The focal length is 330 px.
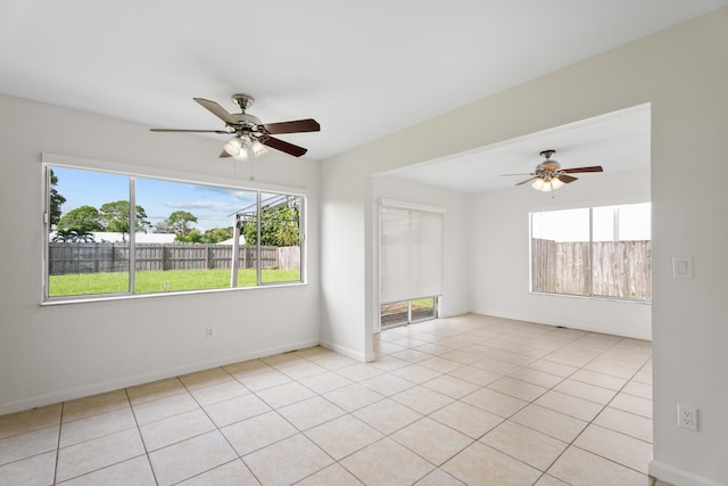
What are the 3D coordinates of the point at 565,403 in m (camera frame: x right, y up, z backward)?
(1.81, -1.44, -2.94)

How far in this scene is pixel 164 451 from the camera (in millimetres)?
2230

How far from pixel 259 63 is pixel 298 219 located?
8.23 ft

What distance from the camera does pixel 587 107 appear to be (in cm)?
224

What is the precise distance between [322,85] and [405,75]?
657 millimetres

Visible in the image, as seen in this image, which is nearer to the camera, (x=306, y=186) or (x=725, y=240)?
(x=725, y=240)

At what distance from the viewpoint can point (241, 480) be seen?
6.39ft

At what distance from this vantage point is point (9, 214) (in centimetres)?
274

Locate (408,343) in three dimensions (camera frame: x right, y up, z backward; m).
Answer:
(0.67, -1.48, -4.84)

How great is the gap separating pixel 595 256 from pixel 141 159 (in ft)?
21.9

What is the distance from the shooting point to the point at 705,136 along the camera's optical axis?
1.83 metres

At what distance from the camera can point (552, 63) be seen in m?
2.28

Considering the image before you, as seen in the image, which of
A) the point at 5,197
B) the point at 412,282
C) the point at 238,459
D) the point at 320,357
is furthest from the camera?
the point at 412,282

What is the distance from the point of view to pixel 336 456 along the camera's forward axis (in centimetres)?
218

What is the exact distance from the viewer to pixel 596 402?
9.72 ft

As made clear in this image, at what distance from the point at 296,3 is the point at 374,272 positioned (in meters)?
3.98

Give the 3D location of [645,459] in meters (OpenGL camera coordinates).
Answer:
(1.85, -1.42, -2.15)

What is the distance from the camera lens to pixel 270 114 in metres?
3.12

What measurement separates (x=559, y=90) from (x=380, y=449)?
2.85 metres

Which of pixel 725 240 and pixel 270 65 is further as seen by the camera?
pixel 270 65

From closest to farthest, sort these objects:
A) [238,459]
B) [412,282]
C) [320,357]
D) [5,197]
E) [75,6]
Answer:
[75,6], [238,459], [5,197], [320,357], [412,282]

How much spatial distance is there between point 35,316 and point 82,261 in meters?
0.57

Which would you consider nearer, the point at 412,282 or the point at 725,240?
the point at 725,240
